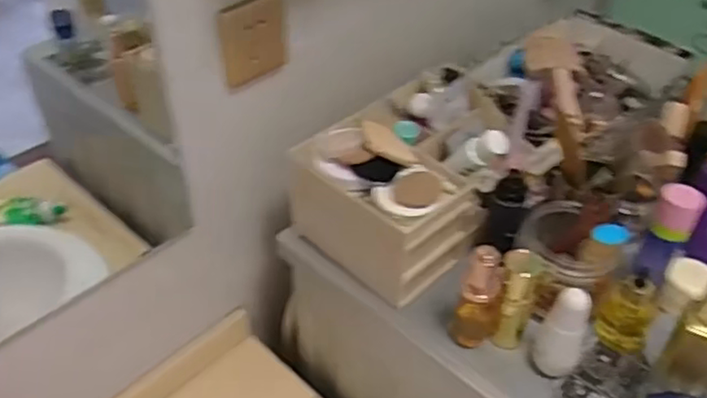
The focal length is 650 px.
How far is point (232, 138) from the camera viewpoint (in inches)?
29.75

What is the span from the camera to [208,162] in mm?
740

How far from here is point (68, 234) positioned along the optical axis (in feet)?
3.452

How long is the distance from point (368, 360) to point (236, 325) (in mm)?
212

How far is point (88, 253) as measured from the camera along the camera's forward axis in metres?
1.053

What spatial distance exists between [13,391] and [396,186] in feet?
1.582

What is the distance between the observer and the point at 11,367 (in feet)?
2.338

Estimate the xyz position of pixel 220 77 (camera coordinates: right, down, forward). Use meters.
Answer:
(-0.146, -0.133, 0.711)

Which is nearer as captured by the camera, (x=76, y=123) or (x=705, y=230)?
(x=705, y=230)

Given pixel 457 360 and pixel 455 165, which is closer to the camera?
pixel 457 360

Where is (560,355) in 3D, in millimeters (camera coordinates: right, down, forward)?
(198, 149, 625)

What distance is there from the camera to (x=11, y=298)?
3.378 feet

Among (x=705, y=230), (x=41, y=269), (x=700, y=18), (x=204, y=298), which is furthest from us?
(x=700, y=18)

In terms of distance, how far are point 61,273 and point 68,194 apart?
223 millimetres

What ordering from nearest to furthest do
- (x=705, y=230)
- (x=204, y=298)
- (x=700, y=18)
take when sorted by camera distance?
(x=705, y=230)
(x=204, y=298)
(x=700, y=18)

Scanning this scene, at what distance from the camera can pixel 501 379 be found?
653mm

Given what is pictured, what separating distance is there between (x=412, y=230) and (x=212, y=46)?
28.6 cm

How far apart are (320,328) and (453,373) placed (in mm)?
228

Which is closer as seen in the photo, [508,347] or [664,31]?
[508,347]

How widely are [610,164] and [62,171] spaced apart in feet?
3.221

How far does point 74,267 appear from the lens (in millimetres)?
1055

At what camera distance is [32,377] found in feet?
2.418

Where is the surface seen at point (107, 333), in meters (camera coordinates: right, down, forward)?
(-0.297, 0.162, 0.786)
